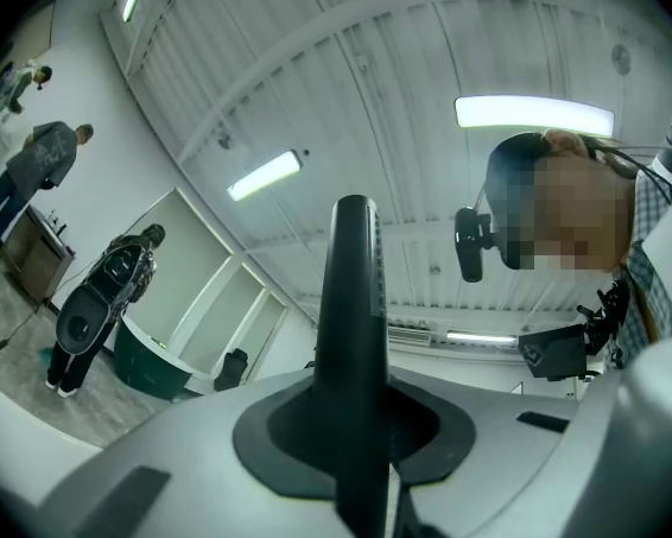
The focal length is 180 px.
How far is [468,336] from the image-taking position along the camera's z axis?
2.45 meters

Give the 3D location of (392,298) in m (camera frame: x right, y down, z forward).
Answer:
(1.005, 0.529, 3.075)

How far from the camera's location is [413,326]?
137.02 inches

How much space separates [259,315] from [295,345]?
1230mm

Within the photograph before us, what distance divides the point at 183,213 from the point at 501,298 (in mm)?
5214

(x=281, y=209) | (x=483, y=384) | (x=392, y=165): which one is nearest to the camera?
(x=392, y=165)

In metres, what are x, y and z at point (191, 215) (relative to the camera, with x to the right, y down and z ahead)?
(-2.421, -0.909, 2.513)

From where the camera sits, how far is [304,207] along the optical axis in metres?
2.26

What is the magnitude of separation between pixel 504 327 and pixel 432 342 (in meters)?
1.70

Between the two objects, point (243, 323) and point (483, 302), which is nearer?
point (483, 302)

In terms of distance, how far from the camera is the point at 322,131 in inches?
57.44

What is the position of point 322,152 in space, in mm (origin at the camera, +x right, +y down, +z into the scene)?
(-144, -1172, 1629)

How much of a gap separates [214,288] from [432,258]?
136.61 inches

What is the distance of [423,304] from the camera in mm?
2902

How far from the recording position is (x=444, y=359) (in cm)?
335.5

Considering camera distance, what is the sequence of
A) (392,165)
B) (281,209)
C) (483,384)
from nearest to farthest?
1. (392,165)
2. (281,209)
3. (483,384)

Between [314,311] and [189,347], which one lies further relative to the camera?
[314,311]

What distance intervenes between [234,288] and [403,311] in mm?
3177

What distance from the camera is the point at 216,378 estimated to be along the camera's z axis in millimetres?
2399

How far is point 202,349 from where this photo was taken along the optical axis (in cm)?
255.5

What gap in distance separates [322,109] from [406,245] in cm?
172.3

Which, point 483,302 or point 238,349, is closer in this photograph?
point 483,302

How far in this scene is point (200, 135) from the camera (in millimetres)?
1615
